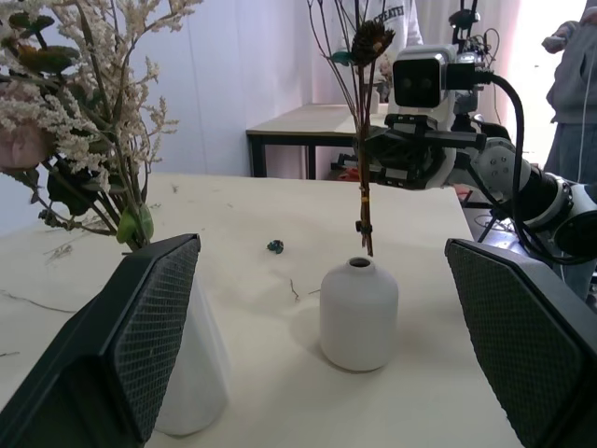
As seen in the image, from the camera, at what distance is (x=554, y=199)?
37.4 cm

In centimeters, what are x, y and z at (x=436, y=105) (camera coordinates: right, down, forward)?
(11.4, -9.7, 30.0)

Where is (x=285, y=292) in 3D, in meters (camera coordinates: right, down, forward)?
(-0.013, 0.081, 0.439)

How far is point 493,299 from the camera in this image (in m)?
0.08

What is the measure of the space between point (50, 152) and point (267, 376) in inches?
9.33

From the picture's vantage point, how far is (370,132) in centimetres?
28.2

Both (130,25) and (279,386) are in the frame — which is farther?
(279,386)

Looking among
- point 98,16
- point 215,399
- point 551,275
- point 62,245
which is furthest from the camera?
point 62,245

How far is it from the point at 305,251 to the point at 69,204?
345 millimetres

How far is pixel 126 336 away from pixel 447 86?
30.6 centimetres

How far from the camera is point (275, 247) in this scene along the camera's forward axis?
537 millimetres

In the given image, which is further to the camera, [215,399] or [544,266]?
[215,399]

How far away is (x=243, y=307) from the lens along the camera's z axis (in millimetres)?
414

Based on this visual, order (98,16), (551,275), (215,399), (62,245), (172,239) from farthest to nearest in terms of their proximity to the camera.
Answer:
1. (62,245)
2. (215,399)
3. (98,16)
4. (172,239)
5. (551,275)

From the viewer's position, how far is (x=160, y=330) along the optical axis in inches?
2.95

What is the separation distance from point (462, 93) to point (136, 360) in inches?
12.53

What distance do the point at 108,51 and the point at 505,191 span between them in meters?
0.37

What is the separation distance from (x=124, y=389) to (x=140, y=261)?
1.03 inches

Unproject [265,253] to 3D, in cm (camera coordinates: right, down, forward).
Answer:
(-4.5, 4.2, 53.1)

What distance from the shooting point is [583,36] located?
1.20 metres

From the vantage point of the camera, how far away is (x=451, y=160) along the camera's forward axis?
1.061 feet

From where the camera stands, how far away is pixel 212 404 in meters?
0.28

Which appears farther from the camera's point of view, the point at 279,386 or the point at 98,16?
the point at 279,386
